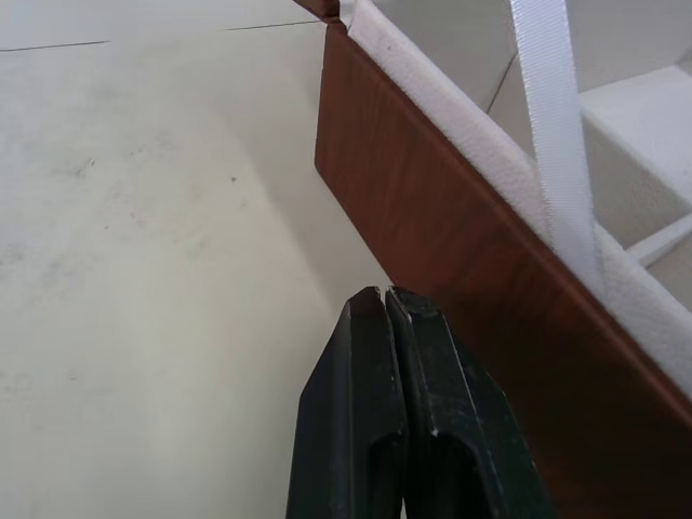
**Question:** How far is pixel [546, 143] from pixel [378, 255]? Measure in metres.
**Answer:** About 0.066 m apart.

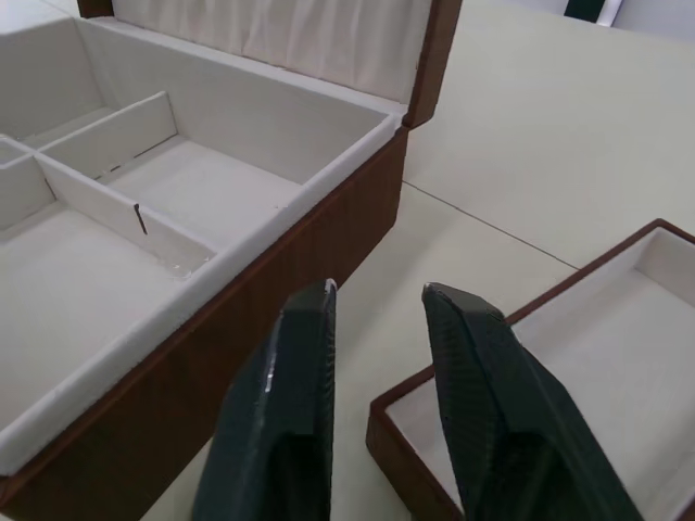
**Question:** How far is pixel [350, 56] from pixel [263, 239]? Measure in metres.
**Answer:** About 0.108 m apart.

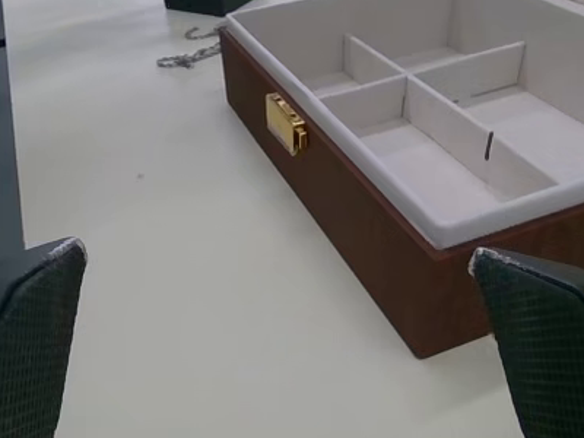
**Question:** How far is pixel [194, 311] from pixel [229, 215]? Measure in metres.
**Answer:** About 0.063 m apart.

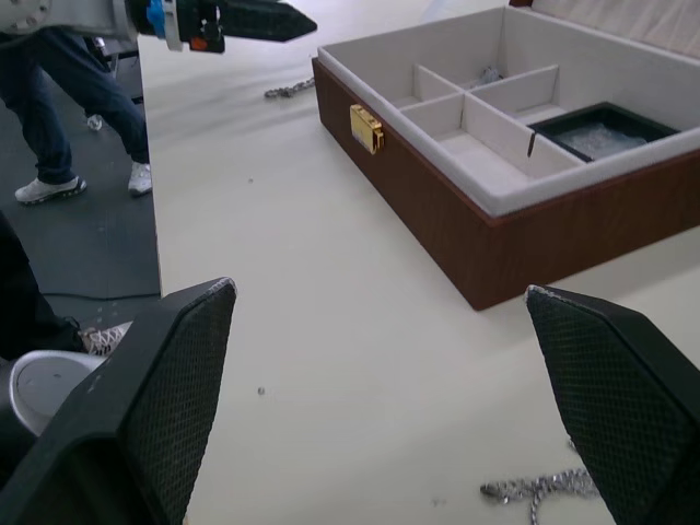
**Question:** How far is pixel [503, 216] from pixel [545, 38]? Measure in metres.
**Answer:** About 0.226 m apart.

